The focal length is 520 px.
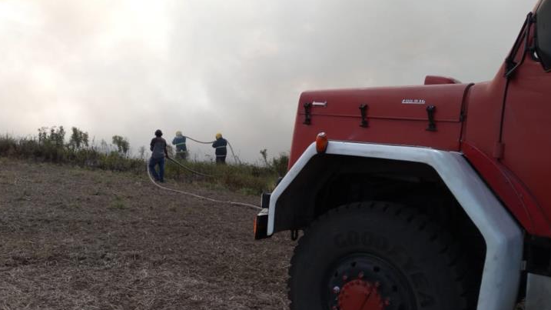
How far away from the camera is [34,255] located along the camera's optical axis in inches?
215

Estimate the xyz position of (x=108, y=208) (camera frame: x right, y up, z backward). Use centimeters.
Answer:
(-277, -88, -858)

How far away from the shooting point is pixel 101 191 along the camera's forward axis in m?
10.3

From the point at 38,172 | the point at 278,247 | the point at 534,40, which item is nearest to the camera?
the point at 534,40

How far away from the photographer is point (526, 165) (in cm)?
268

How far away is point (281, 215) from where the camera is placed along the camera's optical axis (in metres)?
3.63

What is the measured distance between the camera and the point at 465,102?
10.1 feet

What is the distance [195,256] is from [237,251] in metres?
0.57

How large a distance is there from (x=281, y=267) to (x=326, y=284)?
101 inches

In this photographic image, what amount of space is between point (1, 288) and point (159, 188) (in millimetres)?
7542

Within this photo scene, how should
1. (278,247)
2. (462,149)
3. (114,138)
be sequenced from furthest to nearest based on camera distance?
(114,138) > (278,247) > (462,149)

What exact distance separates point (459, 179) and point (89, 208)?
274 inches

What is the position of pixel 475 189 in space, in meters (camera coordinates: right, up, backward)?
(1.03, -0.18, -2.70)

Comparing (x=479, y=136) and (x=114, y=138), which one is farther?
(x=114, y=138)

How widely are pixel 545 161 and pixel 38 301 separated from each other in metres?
3.80

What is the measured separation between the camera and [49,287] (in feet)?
14.9

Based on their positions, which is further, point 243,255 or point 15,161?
point 15,161

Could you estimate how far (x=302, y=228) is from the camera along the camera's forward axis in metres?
3.83

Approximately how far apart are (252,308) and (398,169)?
189 cm

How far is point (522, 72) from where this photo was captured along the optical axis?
107 inches

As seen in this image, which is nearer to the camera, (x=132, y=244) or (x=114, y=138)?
(x=132, y=244)

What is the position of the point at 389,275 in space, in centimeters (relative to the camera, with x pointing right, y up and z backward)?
(63, -66, -289)

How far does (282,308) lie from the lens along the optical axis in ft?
14.4
